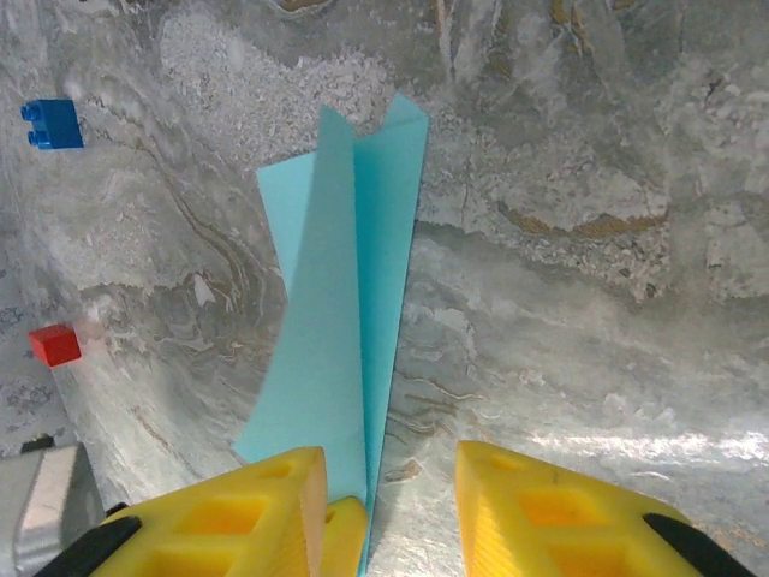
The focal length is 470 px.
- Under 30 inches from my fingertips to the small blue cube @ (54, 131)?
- Yes
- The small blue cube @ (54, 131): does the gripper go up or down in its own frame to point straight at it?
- Up
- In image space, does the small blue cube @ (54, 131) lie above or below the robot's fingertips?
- Above
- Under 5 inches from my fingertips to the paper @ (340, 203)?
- Yes
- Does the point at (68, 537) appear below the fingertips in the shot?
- Yes
